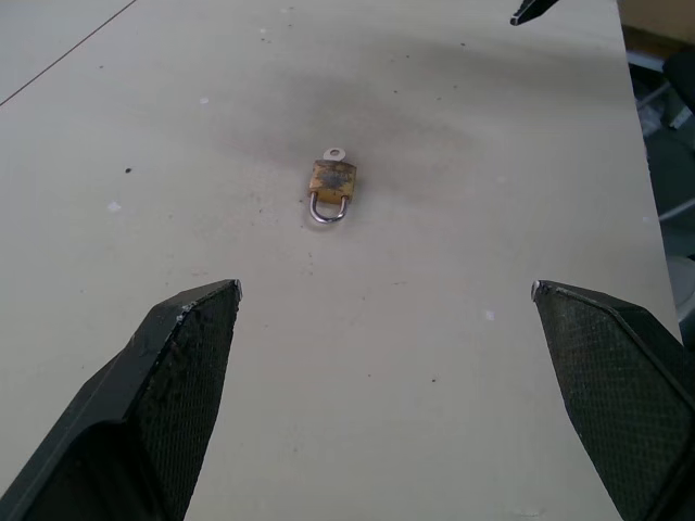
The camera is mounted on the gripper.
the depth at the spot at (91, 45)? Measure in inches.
11.2 inches
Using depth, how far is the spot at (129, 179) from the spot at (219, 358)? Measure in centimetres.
17.5 centimetres
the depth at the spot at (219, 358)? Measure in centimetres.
8.8 centimetres
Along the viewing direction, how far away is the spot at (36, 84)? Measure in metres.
0.258 metres
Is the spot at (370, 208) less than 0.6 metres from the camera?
yes
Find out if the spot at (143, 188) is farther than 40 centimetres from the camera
no
